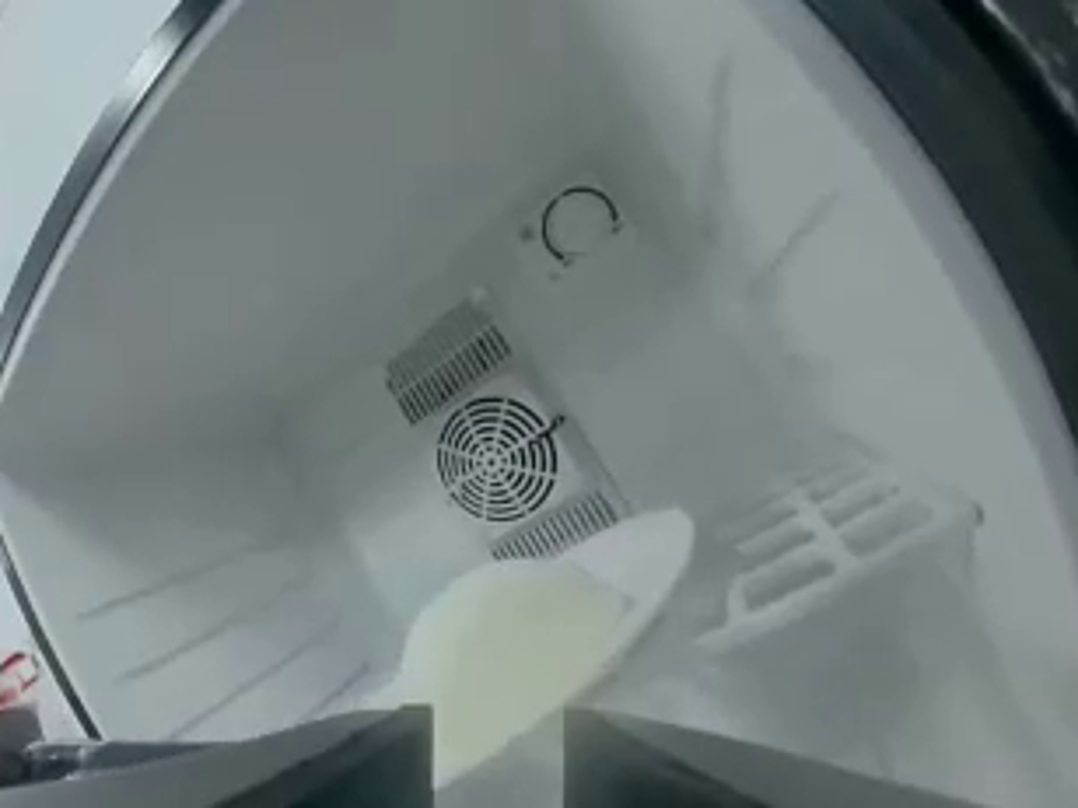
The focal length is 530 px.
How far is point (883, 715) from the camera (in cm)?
23.2
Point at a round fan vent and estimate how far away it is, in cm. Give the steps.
Location: (495, 445)
Opposite edges: (498, 397), (498, 522)
Span in the image = 522 - 397 = 125 px
Physical span ≈ 7.9 cm
Depth = focal length * physical span / span in the image = 530 * 7.9 / 125 = 33.5 cm
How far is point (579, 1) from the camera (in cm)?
15.1
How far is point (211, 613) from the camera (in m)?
0.29
